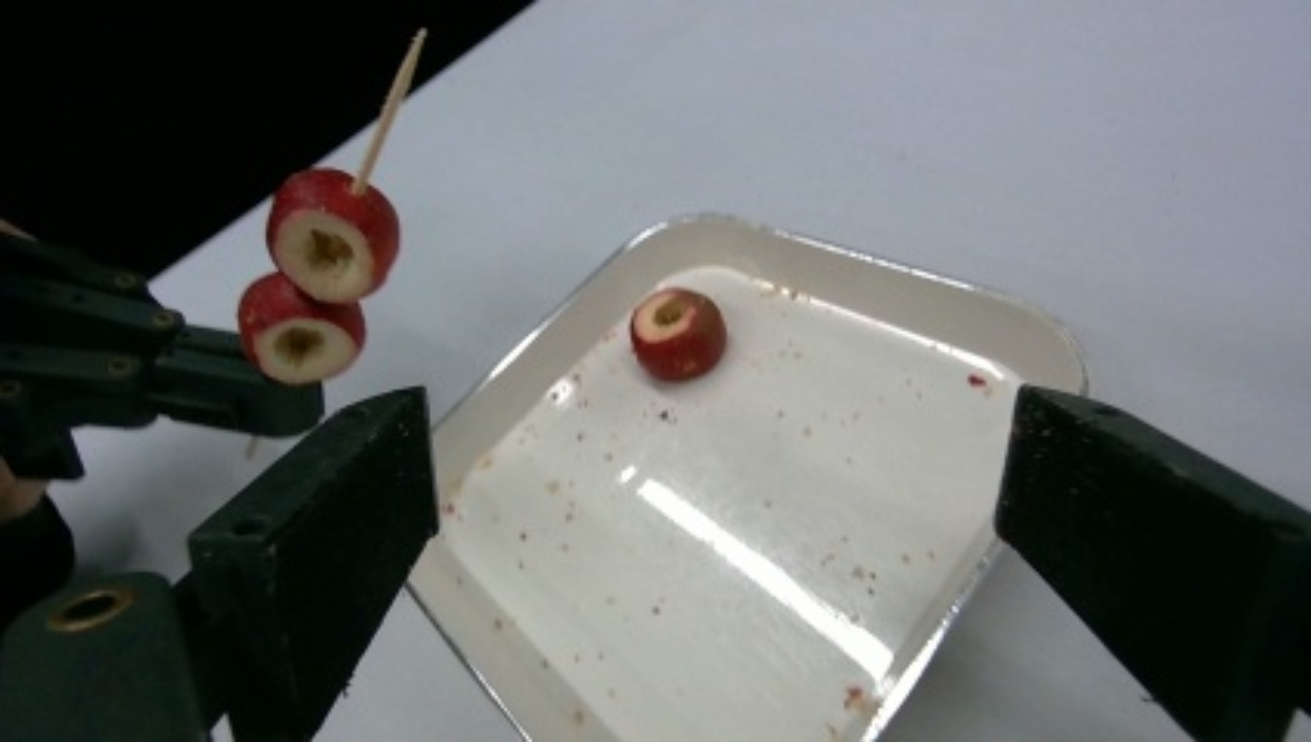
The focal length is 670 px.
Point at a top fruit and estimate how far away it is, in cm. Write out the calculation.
Position in the image: (335, 224)
Edge pixels: (304, 288), (352, 191)
Span in pixels = sqrt((352 - 304)^2 + (288 - 191)^2) = 108 px
Real span ≈ 2.6 cm
Distance = focal length * real span / span in pixels = 670 * 2.6 / 108 = 16.1 cm
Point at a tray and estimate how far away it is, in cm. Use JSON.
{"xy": [706, 558], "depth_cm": 16.8}
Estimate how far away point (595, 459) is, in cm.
20.2
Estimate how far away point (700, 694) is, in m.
0.148
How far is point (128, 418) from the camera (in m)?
0.176
